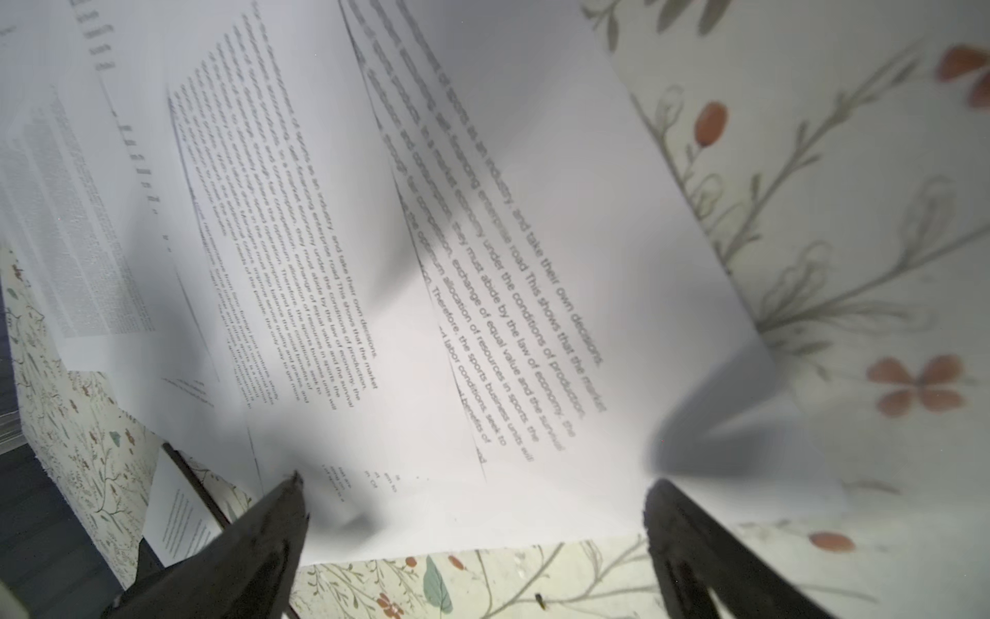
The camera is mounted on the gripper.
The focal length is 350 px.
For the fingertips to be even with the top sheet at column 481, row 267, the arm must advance 4 centimeters.
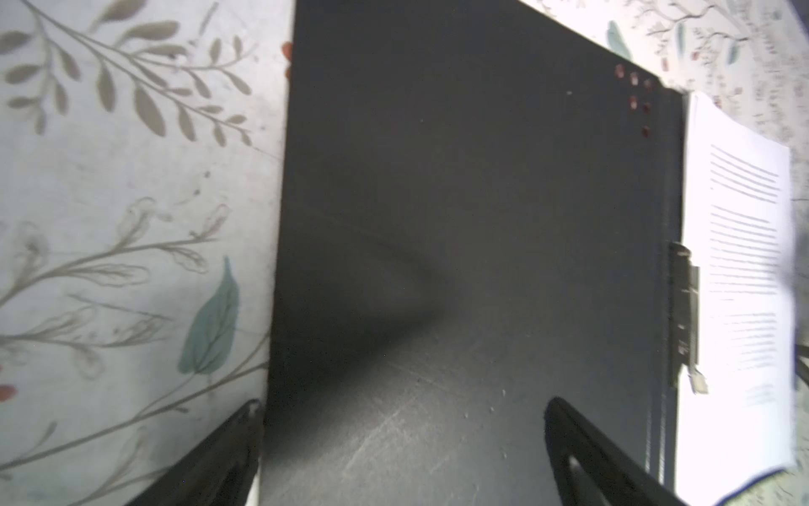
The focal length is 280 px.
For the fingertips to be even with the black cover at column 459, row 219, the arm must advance 6 centimeters.
